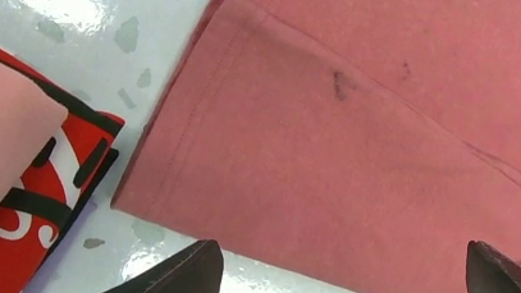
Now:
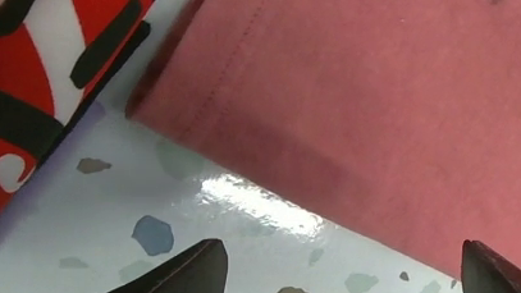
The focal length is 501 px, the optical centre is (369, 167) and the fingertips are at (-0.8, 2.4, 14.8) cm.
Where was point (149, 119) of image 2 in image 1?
[124, 206]
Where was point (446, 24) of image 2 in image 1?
[312, 119]
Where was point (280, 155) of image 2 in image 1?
[213, 217]
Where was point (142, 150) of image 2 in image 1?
[123, 229]
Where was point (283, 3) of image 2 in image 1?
[199, 125]
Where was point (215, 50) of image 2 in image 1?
[161, 158]
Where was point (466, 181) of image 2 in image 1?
[357, 220]
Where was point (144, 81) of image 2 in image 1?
[121, 183]
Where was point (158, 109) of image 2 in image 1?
[129, 199]
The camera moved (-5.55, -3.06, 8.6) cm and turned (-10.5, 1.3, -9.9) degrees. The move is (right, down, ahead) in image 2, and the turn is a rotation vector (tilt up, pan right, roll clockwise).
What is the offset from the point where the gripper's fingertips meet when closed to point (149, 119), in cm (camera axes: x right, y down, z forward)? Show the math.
Match in image 1: (124, 206)
Lens distortion: small
Without the rotation = (124, 206) rotated by (10.5, -1.3, 9.9) degrees = (112, 69)
Parallax in y = 69 − 119 = -50 px
Pixels from centre = 69 − 167 = -98 px
Depth = (focal length × move down − pixels from centre × move ahead) / parallax = (501 × (-3.06) − (-98) × 8.6) / (-50) = (-1533.06 − (-842.8)) / (-50) = -690.26 / (-50) = 13.8 cm
Right of the camera = (x − centre x) × depth / focal length = (149 − 369) × 13.8 / 501 = -6.1 cm
Down from the camera = (y − centre y) × depth / focal length = (119 − 167) × 13.8 / 501 = -1.3 cm
From the fingertips = (right, down, depth) − fingertips = (-6.1, -1.3, 13.8) − (-0.8, 2.4, 14.8) = (-5.3, -3.7, -1.0) cm
Between the fingers? no
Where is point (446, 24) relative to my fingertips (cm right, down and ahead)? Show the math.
Match in image 1: (312, 119)
Lens distortion: small
Without the rotation = (312, 119) rotated by (10.5, -1.3, 9.9) degrees = (316, 13)
Parallax in x = 316 − 446 = -130 px
Pixels from centre = 316 − 369 = -53 px
Depth = (focal length × move right − pixels from centre × move ahead) / parallax = (501 × (-5.55) − (-53) × 8.6) / (-130) = (-2780.55 − (-455.8)) / (-130) = -2324.75 / (-130) = 17.9 cm
Right of the camera = (x − centre x) × depth / focal length = (446 − 369) × 17.9 / 501 = 2.8 cm
Down from the camera = (y − centre y) × depth / focal length = (24 − 167) × 17.9 / 501 = -5.1 cm
From the fingertips = (right, down, depth) − fingertips = (2.8, -5.1, 17.9) − (-0.8, 2.4, 14.8) = (3.6, -7.5, 3.1) cm
Between the fingers? no
